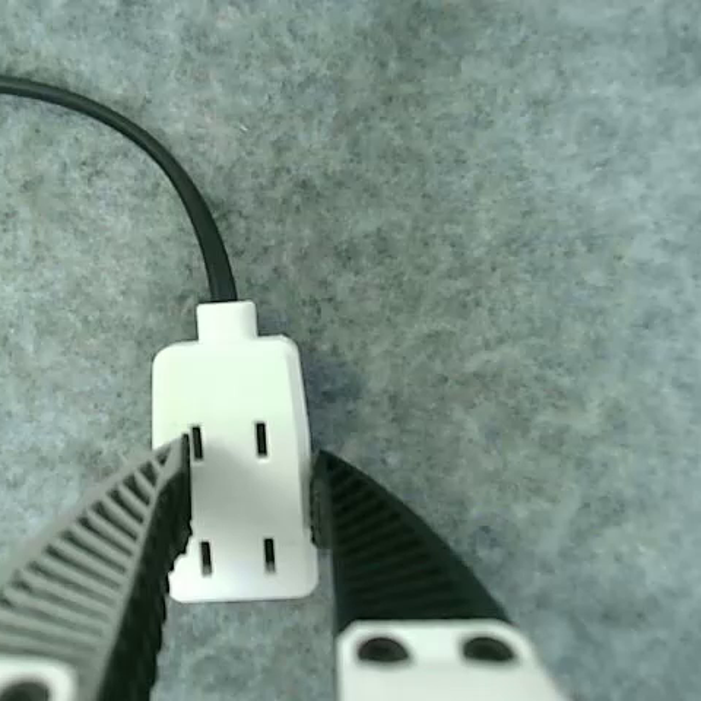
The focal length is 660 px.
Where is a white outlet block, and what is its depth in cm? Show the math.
Position in the image: (232, 384)
Edges: (222, 303), (241, 601)
Size in pixels = √((241 - 222)² + (601 - 303)²) = 299 px
True size ≈ 5.5 cm
Distance from the camera = focal length × true size / size in pixels = 660 × 5.5 / 299 = 12.1 cm
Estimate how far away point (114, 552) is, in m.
0.09
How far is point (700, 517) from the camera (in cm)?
15.1
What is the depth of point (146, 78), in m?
0.13
